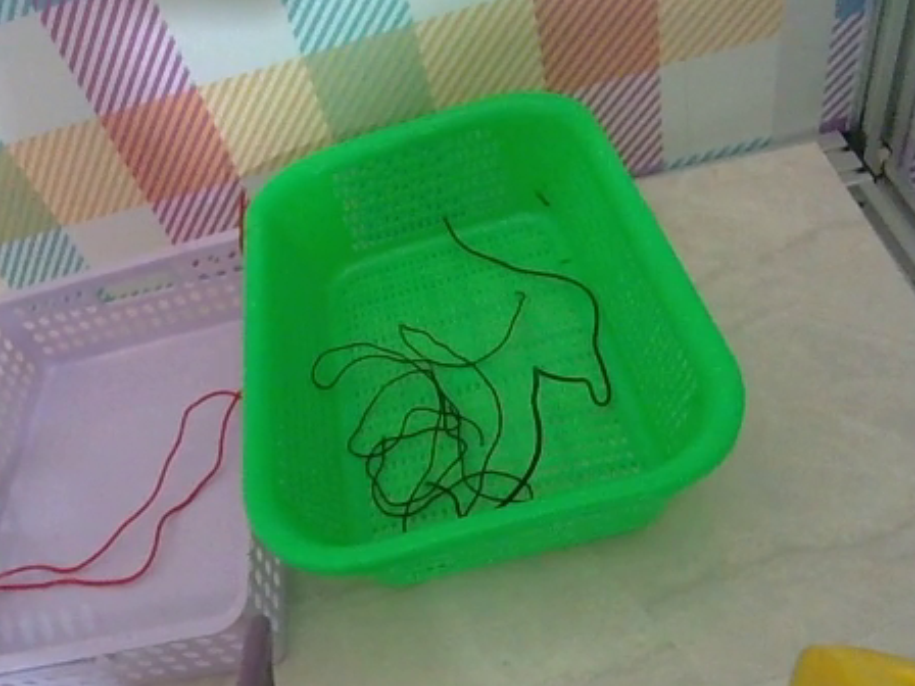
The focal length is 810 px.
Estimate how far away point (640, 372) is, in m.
0.501
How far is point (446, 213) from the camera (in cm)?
66.3
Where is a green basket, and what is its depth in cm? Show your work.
Pixel: (685, 337)
Edges: (245, 389), (690, 283)
Span in the image = sqrt((690 - 245)^2 + (389 - 283)^2) = 457 px
Real span ≈ 26.4 cm
Depth = focal length * real span / span in the image = 810 * 26.4 / 457 = 46.8 cm
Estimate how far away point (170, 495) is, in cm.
58.1
